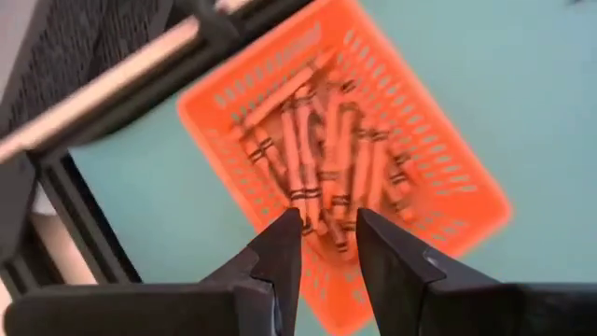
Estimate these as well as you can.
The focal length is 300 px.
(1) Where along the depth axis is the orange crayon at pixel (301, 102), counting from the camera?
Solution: ~8.0 inches.
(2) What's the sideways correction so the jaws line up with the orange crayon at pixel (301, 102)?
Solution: Left 0.4 inches.
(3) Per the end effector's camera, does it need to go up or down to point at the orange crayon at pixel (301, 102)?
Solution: Up.
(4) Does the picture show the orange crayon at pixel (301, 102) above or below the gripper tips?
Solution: Above.
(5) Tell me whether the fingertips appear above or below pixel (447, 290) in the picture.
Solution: Above.
